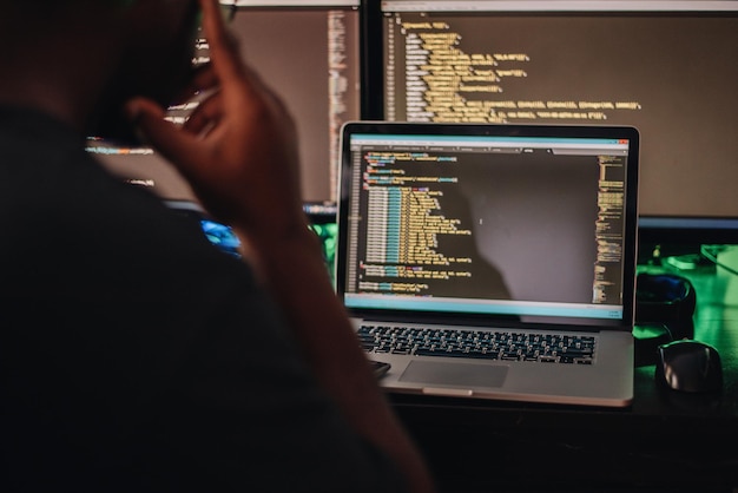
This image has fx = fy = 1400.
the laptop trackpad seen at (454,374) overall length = 0.11 meters
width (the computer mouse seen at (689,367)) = 0.07 meters
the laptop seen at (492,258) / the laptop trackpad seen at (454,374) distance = 0.24 meters
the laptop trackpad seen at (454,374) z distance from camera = 1.47 meters
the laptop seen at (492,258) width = 0.36 meters
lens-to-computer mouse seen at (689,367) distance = 1.46 meters
